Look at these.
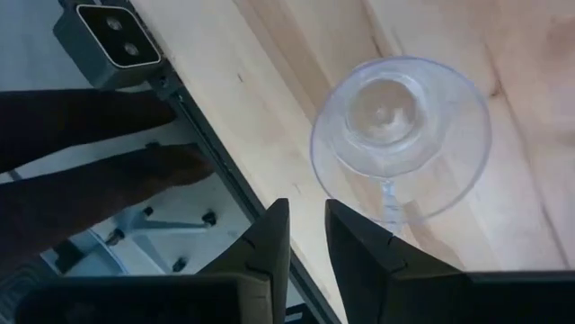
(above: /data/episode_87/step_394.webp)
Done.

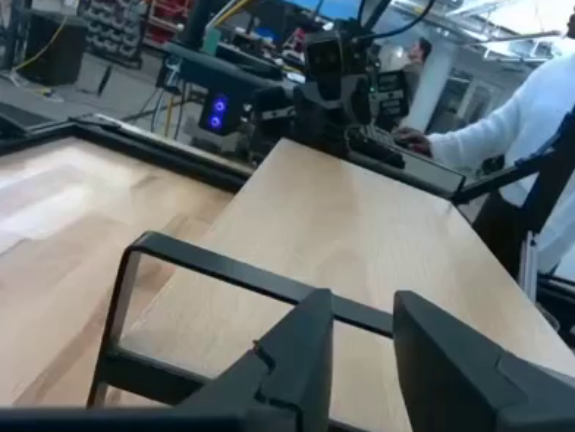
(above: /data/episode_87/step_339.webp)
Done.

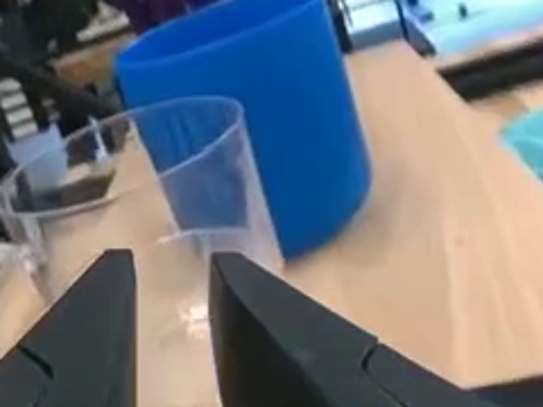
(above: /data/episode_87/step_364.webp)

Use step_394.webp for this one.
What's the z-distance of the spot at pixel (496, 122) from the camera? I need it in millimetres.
181
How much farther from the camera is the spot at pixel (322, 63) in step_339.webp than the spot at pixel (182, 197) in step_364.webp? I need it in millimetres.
380
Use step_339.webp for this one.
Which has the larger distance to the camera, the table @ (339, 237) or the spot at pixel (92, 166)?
spot at pixel (92, 166)
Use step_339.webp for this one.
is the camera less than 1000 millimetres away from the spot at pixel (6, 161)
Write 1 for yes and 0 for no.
1
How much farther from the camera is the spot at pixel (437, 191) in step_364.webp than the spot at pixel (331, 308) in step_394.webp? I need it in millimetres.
47
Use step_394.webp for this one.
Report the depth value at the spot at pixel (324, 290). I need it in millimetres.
262
